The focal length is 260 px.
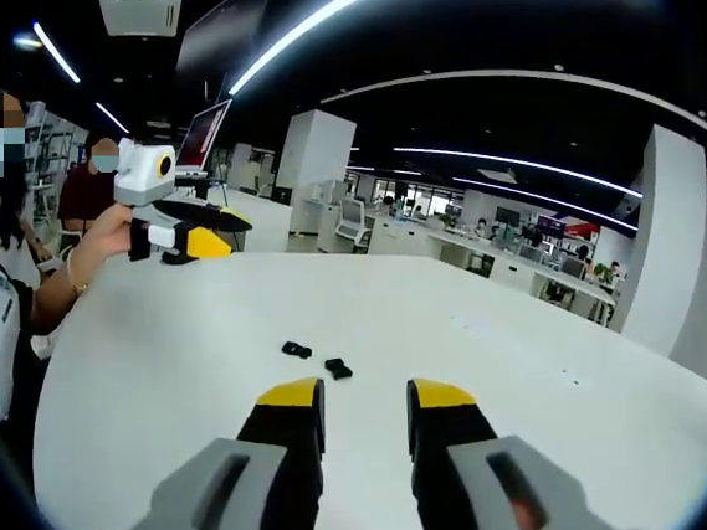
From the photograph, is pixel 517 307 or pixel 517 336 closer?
pixel 517 336

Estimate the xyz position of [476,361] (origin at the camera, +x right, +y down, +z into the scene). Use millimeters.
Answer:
(172, 137, 324)

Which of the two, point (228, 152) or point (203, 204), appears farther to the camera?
point (228, 152)

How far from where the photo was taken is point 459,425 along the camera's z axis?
2.58 inches

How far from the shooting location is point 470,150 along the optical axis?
4.148 meters

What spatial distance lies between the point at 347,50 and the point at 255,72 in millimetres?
1516

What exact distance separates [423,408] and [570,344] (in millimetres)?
578

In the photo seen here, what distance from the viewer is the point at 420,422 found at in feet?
0.233

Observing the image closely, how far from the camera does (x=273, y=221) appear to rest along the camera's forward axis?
2077 millimetres

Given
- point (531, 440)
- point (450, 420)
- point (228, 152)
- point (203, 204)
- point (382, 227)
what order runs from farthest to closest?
point (228, 152) > point (382, 227) > point (203, 204) > point (531, 440) > point (450, 420)

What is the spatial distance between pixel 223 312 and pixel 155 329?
106 mm

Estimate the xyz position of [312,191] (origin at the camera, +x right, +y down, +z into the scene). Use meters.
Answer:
(-0.765, -1.350, 4.692)

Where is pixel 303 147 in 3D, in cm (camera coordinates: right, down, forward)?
(-95.5, -221.2, 453.8)

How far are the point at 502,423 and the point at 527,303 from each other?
2.112ft

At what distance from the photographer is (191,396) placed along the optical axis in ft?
0.585

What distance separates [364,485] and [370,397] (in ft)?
0.335

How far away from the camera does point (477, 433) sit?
0.059 meters

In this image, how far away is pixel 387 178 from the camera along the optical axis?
5018mm

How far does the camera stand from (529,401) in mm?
235

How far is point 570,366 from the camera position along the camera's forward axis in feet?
1.048

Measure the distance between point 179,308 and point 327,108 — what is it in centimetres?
525.6

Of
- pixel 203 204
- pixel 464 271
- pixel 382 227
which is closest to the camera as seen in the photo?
pixel 203 204
